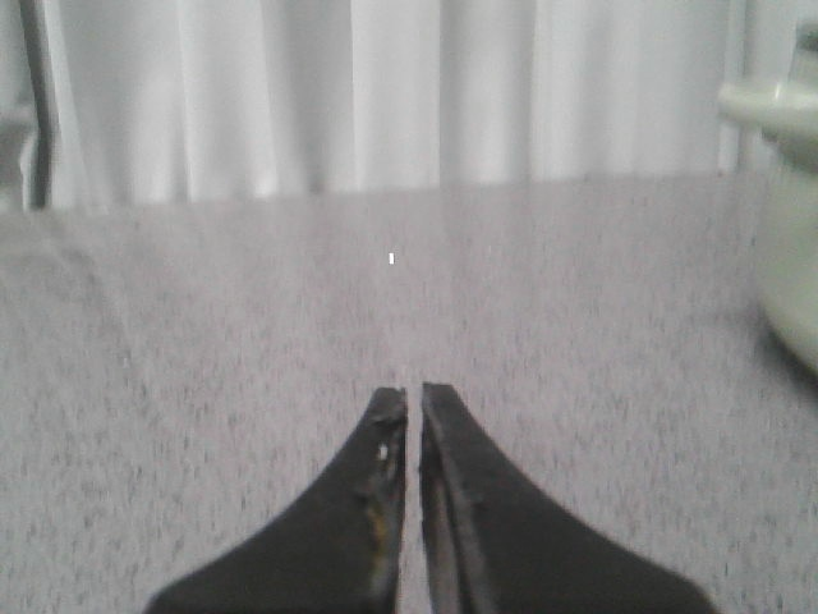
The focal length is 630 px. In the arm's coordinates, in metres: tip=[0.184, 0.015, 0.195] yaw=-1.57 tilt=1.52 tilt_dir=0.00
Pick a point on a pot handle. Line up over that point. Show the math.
Pot handle: at (782, 109)
Where the gripper would land: below the picture
Error right in the picture ≈ 0.136 m
Error up in the picture ≈ 0.133 m
Picture right, in the arm's axes = (cos(yaw), sin(yaw)) = (cos(-1.57), sin(-1.57)) = (0.001, -1.000)
Picture up, in the arm's axes = (-sin(yaw), cos(yaw)) = (1.000, 0.001)
Move = error right × picture right + error up × picture up = 0.136 × (0.001, -1.000) + 0.133 × (1.000, 0.001) = (0.133, -0.136) m
Goal = tip + move = (0.184, 0.015) + (0.133, -0.136) = (0.317, -0.121) m
Length of the move = √(0.133² + (-0.136)²) = 0.190 m
Lined up before moving (within 0.02 m)? 0.190 ≥ 0.02, so no
